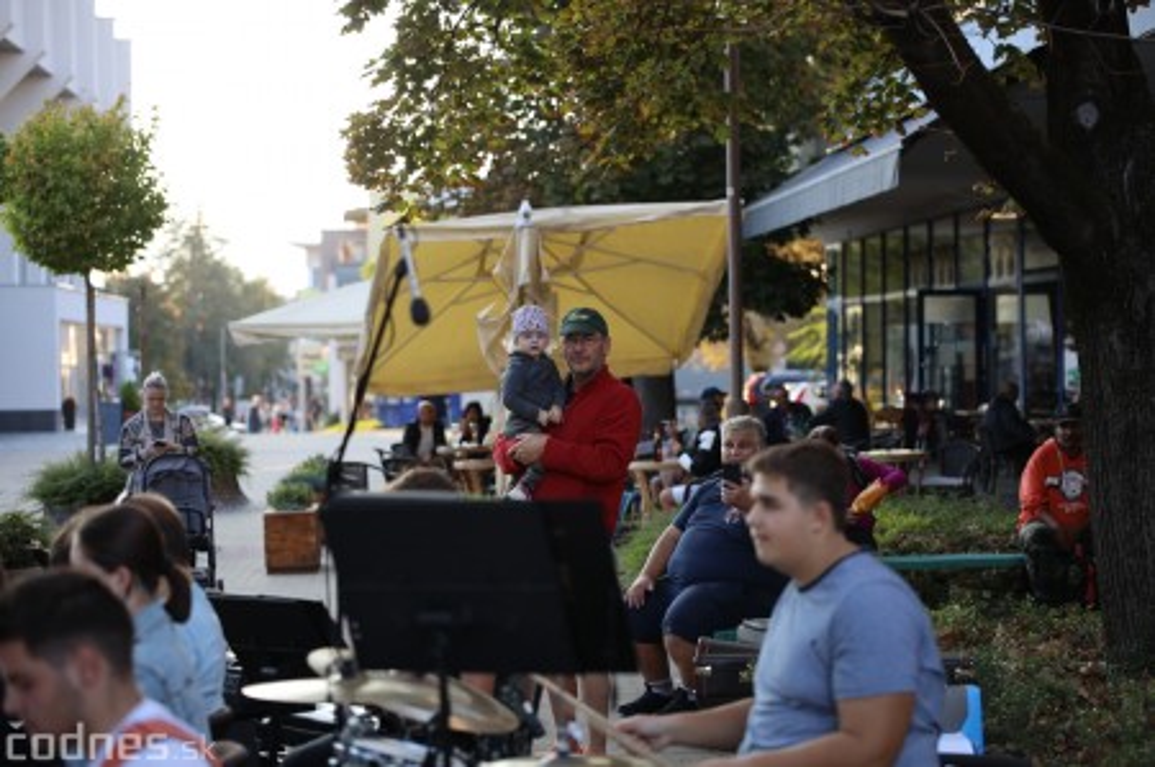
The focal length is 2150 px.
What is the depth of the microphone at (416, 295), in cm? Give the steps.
Opposite edges: (405, 222), (421, 327)
Actual size across the line of sight: about 25.5 cm
Size in the image = sqrt((421 - 405)^2 + (327 - 222)^2) = 106 px
Depth = focal length * actual size / size in the image = 2150 * 25.5 / 106 = 517.2 cm
